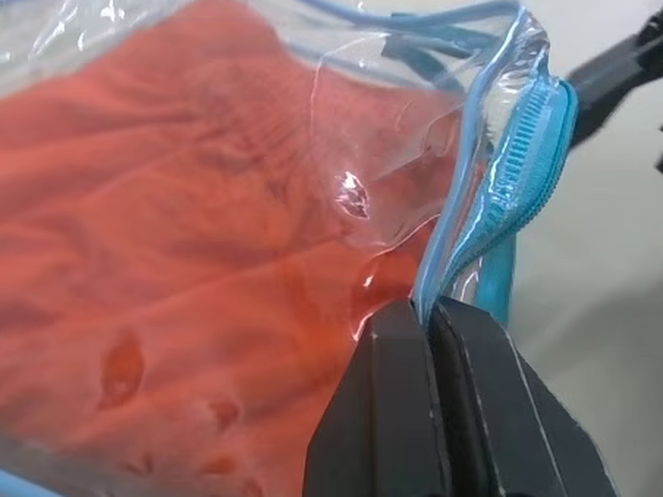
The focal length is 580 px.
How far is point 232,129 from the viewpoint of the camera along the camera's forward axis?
0.166 metres

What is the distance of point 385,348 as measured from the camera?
0.071 meters

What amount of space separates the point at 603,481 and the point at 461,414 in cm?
1.6

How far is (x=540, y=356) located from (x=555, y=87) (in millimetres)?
114

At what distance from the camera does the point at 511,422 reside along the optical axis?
61mm

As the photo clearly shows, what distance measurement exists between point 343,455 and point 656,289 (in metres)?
0.236

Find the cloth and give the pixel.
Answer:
(138, 217)

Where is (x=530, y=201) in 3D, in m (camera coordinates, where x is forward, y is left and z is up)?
(0.105, -0.036, 0.009)

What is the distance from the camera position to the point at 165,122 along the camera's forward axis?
0.555 feet

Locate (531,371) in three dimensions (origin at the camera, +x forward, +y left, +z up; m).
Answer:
(0.070, -0.025, -0.015)

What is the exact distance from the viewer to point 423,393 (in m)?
0.065

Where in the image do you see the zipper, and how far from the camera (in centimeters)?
(534, 157), 10.8 centimeters

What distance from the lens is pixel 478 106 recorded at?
0.125m

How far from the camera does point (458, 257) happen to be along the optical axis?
0.317 ft

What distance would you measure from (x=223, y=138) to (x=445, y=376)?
0.112m

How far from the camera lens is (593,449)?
6.0 cm
